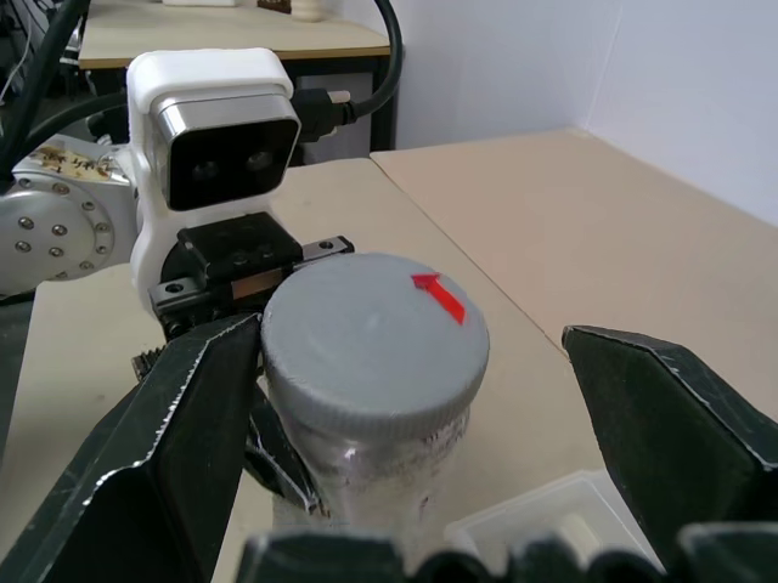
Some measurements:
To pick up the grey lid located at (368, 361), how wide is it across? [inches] around 1.8 inches
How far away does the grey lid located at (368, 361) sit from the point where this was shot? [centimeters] around 9.4 centimeters
